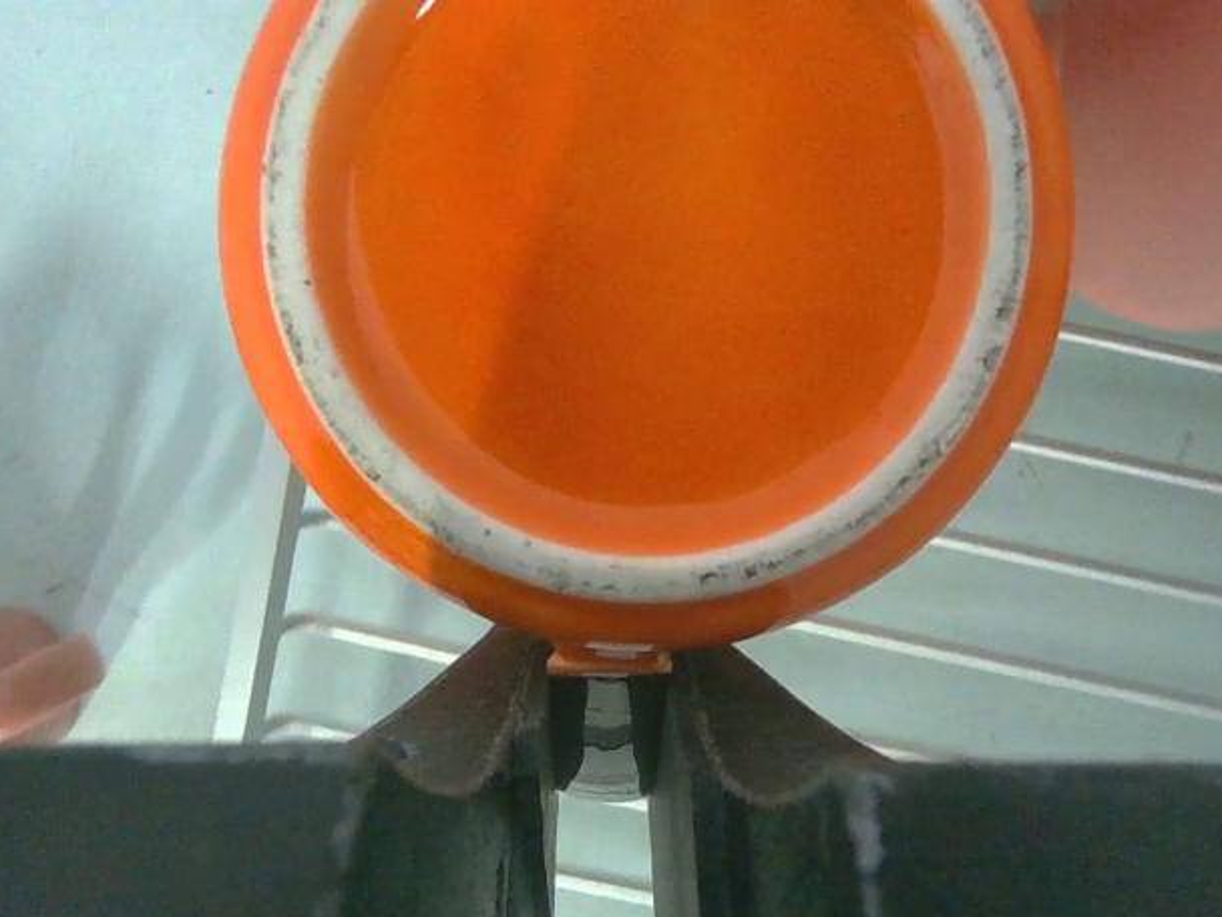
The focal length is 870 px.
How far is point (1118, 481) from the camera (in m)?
0.22
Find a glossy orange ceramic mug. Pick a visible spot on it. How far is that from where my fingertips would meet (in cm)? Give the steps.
Where the fingertips would meet: pixel (606, 581), depth: about 14.9 cm
Glossy orange ceramic mug: pixel (648, 252), depth: about 9.0 cm
Forward = object depth - fingertip depth = 9.0 - 14.9 = -5.9 cm
Right of the fingertips: about 0.5 cm
Down from the fingertips: about -4.1 cm
Distance = sqrt(forward^2 + right^2 + down^2) = sqrt((-5.9)^2 + 0.5^2 + (-4.1)^2) = 7.2 cm
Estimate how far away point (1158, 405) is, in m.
0.22
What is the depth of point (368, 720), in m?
0.24
